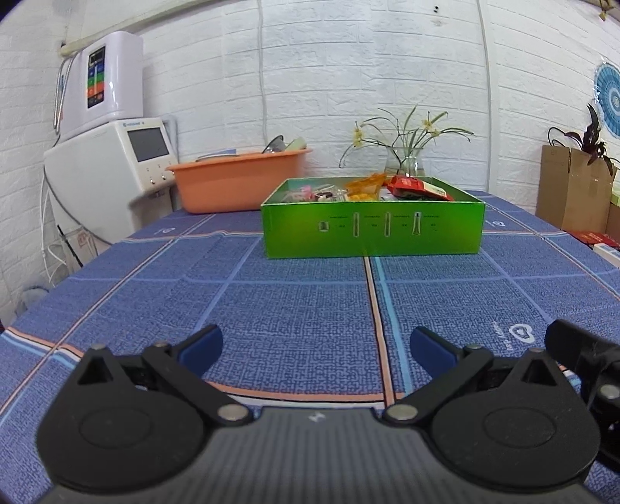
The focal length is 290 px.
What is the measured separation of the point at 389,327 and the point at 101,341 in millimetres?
259

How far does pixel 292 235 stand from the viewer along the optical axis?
1.107 ft

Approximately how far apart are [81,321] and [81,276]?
0.153 meters

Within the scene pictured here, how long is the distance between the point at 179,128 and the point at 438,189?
0.779m

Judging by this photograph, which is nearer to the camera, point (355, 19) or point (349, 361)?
point (349, 361)

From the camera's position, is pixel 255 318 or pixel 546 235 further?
pixel 546 235

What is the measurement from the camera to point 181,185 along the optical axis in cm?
56.8

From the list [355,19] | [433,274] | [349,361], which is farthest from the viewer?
[355,19]

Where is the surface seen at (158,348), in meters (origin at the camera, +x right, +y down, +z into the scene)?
(-0.056, 0.032, 0.086)

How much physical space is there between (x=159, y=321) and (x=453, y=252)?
1.121 ft

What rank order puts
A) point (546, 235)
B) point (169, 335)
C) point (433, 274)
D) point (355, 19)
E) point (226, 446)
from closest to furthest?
point (226, 446) → point (169, 335) → point (433, 274) → point (546, 235) → point (355, 19)

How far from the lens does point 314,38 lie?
24.84 inches

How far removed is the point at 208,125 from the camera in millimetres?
750

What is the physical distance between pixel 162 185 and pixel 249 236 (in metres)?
0.436

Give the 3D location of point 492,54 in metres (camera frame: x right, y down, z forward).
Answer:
(0.513, -0.603, 0.579)

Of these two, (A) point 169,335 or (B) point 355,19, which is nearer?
(A) point 169,335

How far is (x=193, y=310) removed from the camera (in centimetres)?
25.4

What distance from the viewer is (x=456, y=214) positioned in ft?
1.037

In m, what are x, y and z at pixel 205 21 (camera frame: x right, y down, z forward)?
(-0.346, -0.719, 0.607)

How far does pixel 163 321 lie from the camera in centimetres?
23.4

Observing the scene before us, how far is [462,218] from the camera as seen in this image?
0.318 m

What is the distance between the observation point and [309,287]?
28.7 cm

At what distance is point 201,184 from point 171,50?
0.552 m
